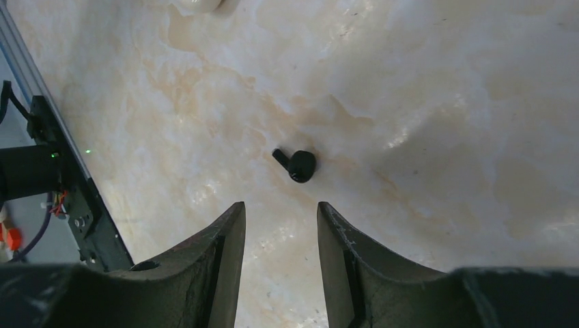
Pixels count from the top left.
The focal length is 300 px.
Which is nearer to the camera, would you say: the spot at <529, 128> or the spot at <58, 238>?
The spot at <529, 128>
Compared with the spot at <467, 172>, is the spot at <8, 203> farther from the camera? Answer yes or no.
Yes
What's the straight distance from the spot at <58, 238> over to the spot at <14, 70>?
26.2 cm
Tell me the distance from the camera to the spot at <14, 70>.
43.7 cm
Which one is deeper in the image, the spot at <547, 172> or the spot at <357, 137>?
The spot at <357, 137>
